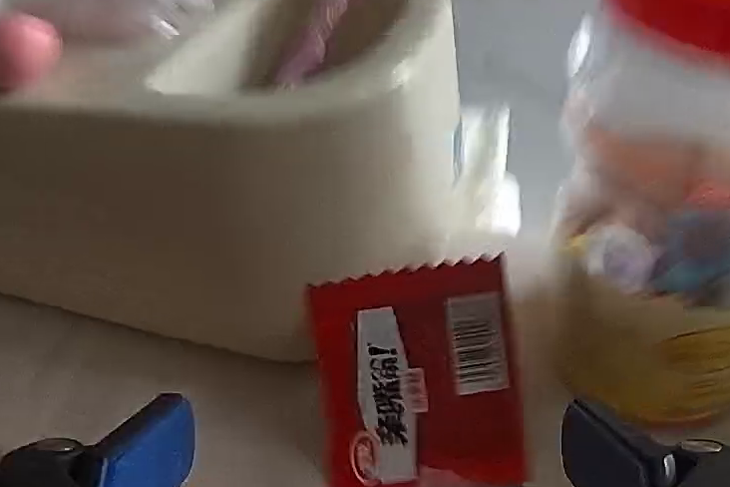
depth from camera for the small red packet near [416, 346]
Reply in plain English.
Looks like 0.236 m.
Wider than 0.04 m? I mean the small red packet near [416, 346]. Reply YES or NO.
YES
